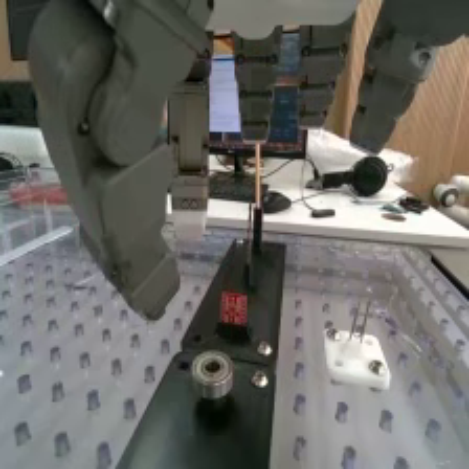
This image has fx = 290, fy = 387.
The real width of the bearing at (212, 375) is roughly 20 mm.
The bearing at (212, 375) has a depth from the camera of 154 mm.
